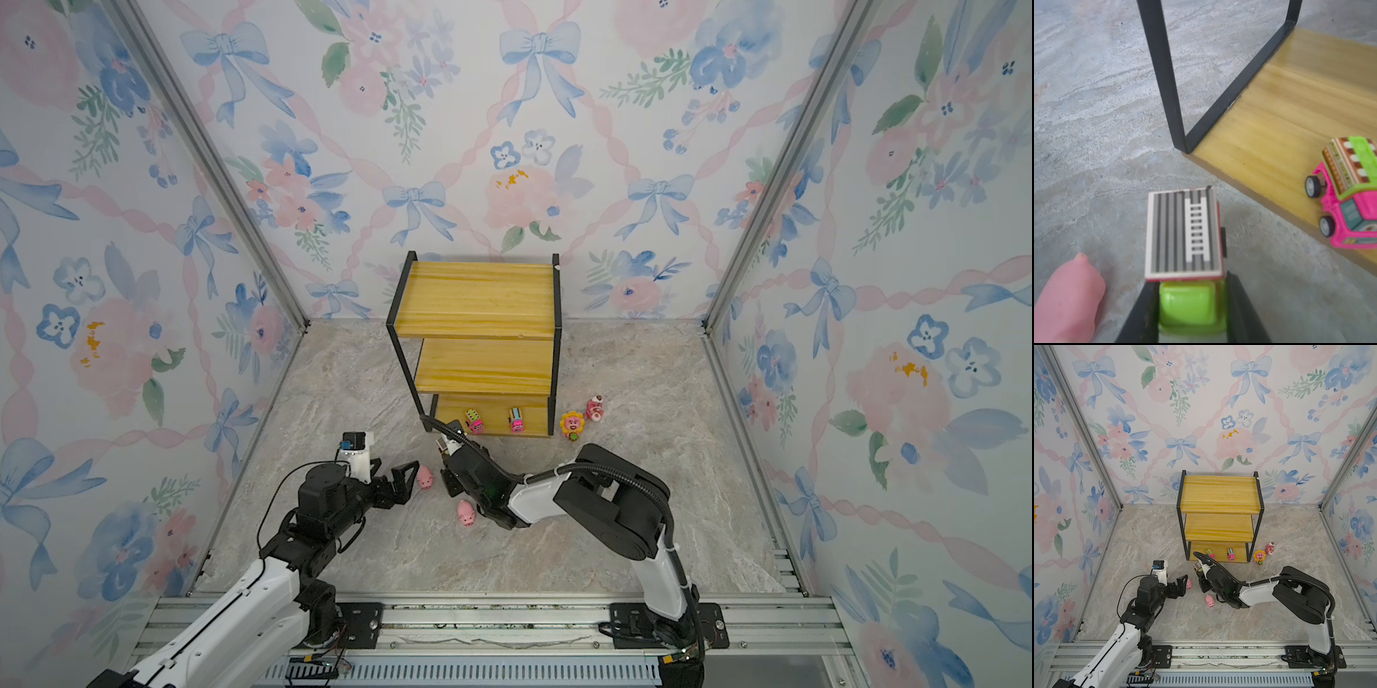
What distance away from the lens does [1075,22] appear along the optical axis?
1.022 ft

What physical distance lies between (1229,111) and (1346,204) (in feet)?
0.354

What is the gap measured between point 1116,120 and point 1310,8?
0.937 ft

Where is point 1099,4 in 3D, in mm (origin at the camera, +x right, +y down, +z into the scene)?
(-175, -257, 339)

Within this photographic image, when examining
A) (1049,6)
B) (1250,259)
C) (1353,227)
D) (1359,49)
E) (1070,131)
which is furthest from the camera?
(1049,6)

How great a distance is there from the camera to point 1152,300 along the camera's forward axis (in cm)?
7.6

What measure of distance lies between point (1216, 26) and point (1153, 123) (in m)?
0.171

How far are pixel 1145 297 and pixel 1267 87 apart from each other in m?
0.183

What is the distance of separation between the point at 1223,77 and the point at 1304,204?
0.482ft

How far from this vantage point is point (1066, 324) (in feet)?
0.336

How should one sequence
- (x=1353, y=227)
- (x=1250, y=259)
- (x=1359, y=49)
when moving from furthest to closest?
(x=1359, y=49)
(x=1250, y=259)
(x=1353, y=227)

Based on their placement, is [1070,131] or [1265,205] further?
[1070,131]

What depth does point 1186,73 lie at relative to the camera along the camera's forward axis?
0.233m

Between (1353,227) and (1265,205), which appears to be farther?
(1265,205)

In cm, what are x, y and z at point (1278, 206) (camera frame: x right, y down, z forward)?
(4.6, 2.1, 14.4)

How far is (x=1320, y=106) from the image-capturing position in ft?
0.604

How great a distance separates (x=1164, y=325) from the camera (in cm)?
7.1

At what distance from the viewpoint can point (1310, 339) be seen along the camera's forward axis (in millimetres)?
118

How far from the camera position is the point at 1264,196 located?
0.146 meters

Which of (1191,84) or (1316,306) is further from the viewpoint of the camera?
(1191,84)

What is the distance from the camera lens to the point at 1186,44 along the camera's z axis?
0.865 ft

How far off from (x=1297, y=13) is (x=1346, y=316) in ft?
0.853

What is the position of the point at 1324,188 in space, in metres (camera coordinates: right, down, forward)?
(0.072, 0.009, 0.139)
